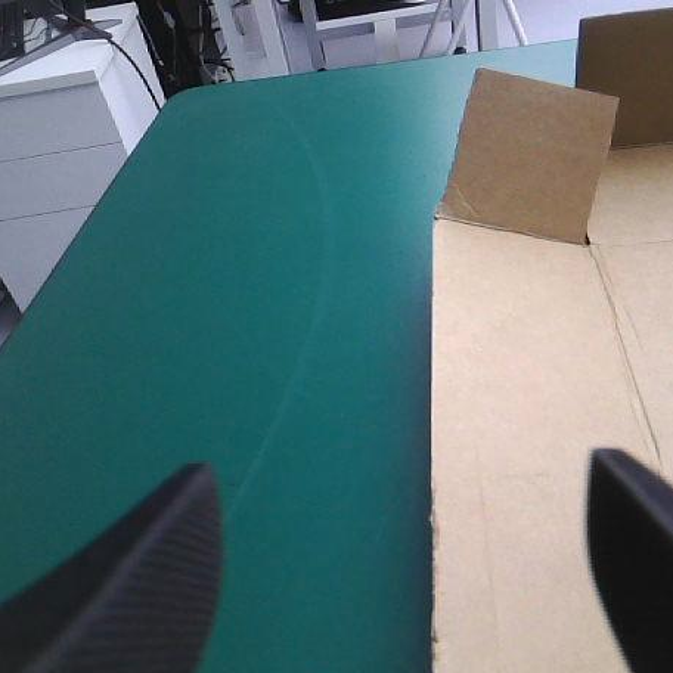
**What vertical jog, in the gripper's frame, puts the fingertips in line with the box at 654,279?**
2.3 inches down

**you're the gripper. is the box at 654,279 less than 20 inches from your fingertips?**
yes

